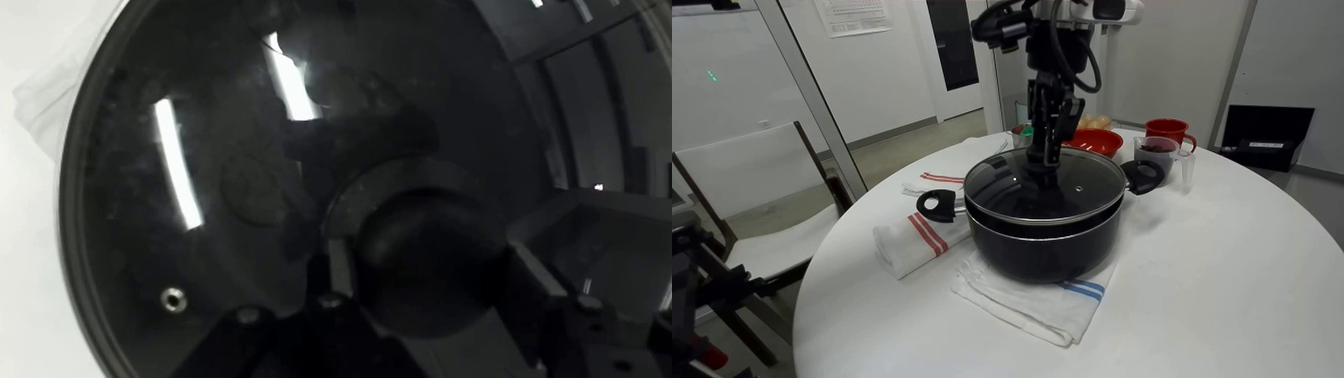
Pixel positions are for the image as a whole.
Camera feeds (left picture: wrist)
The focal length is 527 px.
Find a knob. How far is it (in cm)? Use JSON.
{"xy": [433, 264], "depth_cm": 15.5}
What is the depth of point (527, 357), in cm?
14.4
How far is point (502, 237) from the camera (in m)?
0.157
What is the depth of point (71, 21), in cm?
30.5
